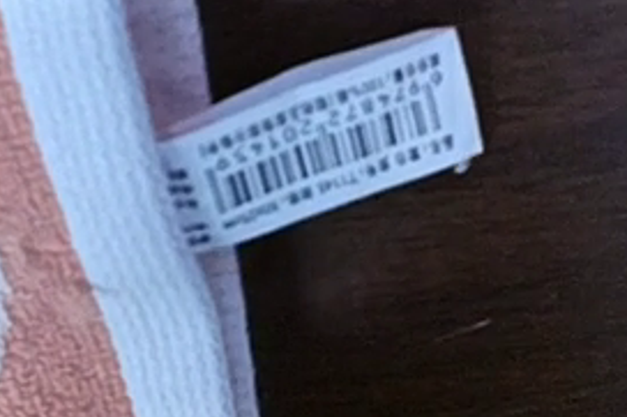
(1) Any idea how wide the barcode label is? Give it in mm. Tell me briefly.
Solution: It measures about 16mm.
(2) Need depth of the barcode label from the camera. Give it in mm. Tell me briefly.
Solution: The depth is 83mm.
